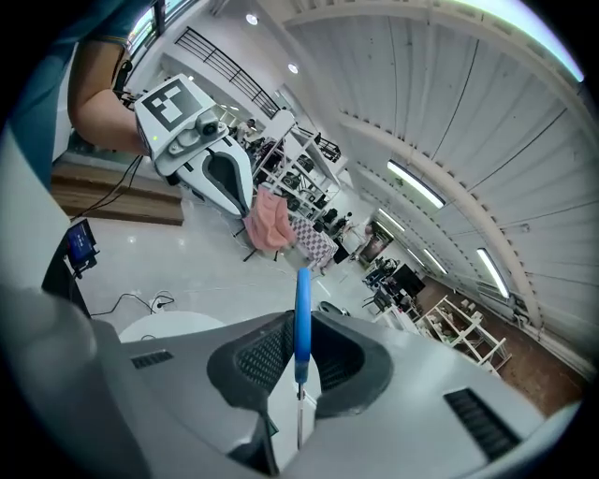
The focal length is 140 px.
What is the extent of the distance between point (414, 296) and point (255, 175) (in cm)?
1132.2

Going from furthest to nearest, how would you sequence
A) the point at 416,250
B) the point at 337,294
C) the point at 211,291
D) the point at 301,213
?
the point at 416,250
the point at 301,213
the point at 337,294
the point at 211,291

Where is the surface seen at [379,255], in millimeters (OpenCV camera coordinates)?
(5532, 942, 9315)

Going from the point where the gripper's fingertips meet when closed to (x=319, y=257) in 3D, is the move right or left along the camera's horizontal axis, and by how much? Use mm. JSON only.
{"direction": "right", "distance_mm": 509}

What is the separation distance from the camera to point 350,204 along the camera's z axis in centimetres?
882.0

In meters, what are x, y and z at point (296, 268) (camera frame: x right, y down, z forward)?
(-0.167, 0.799, 4.394)

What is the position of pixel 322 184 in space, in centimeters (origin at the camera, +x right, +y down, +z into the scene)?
(98.1, -272.2, 635.0)

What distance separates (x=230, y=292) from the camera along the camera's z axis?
2209 millimetres

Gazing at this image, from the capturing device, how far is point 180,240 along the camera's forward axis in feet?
6.971

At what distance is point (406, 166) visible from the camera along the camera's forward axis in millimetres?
3530

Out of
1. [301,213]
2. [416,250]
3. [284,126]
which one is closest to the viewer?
[301,213]

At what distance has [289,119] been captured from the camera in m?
10.347

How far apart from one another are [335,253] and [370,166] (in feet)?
15.073

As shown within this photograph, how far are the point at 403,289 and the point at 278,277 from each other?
9.187 metres

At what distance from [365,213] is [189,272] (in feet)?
29.903

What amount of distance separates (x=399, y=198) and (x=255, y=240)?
663.8 centimetres

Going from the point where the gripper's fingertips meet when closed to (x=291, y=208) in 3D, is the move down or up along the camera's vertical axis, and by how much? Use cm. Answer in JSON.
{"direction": "up", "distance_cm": 130.5}

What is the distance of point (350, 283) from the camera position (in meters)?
6.870

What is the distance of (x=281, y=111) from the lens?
410.11 inches

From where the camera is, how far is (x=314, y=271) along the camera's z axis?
16.698ft

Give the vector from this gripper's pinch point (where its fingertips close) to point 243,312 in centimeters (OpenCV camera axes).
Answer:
(-94.0, 108.7, 199.5)

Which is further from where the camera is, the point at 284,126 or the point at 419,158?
the point at 284,126

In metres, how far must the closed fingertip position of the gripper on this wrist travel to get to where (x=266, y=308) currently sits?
2.722

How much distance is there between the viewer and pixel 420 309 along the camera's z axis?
7.932 meters

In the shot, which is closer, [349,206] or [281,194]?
[281,194]

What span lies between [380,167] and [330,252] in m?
4.526

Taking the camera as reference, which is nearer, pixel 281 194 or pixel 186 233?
pixel 186 233
